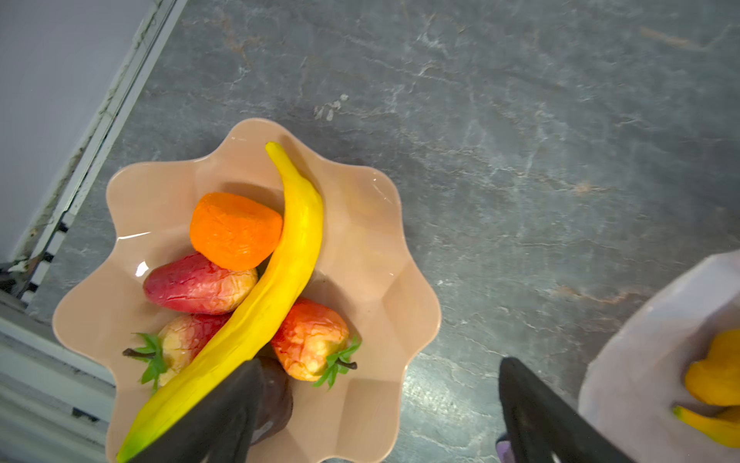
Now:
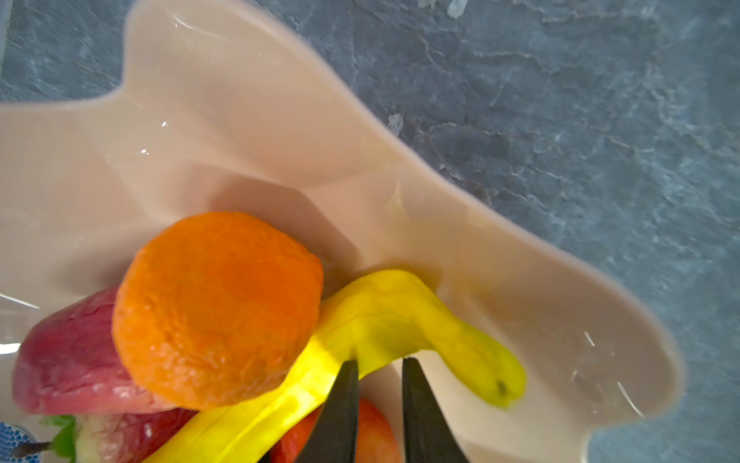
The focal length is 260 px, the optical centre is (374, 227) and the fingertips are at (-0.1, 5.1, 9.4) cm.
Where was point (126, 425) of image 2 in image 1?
[195, 324]
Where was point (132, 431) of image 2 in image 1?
[198, 327]
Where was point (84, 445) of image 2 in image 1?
[170, 340]
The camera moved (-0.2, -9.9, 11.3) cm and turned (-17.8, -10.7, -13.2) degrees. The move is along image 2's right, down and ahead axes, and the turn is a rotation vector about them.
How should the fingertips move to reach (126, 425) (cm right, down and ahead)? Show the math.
Same point in image 1: (195, 324)
Lens distortion: small
Without the rotation = (195, 324) rotated by (17.8, 10.7, 13.2) degrees = (258, 203)
Parallax in y = 203 - 425 = -222 px
Pixels from centre = 203 - 227 = -24 px
Depth = (focal length · move down - pixels from centre · move ahead) / parallax = (260 · (-9.9) - (-24) · 11.3) / (-222) = (-2574 - (-271.2)) / (-222) = -2302.8 / (-222) = 10.4 cm
Right of the camera ≈ -10.0 cm
Down from the camera ≈ 7.4 cm
Offset = (right, down, depth) - fingertips = (-10.0, 7.4, 10.4) - (-0.1, 5.1, 9.4) = (-9.9, 2.3, 1.0) cm
Would closing now pinch that exact spot? no
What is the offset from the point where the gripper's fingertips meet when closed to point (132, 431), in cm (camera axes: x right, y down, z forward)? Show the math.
Same point in image 1: (198, 327)
Lens distortion: small
Without the rotation = (198, 327) rotated by (17.8, 10.7, 13.2) degrees = (260, 206)
Parallax in y = 206 - 431 = -225 px
Pixels from centre = 206 - 227 = -21 px
Depth = (focal length · move down - pixels from centre · move ahead) / parallax = (260 · (-9.9) - (-21) · 11.3) / (-225) = (-2574 - (-237.3)) / (-225) = -2336.7 / (-225) = 10.4 cm
Right of the camera ≈ -9.7 cm
Down from the camera ≈ 7.6 cm
Offset = (right, down, depth) - fingertips = (-9.7, 7.6, 10.4) - (-0.1, 5.1, 9.4) = (-9.6, 2.5, 1.0) cm
Would closing now pinch that exact spot? no
